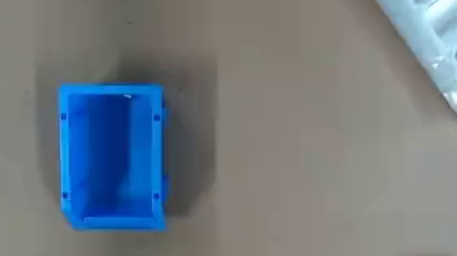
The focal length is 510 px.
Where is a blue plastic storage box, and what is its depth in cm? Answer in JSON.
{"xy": [110, 157], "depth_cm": 63.5}
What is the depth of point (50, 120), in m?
0.64
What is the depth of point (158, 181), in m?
0.56
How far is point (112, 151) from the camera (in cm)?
63.5
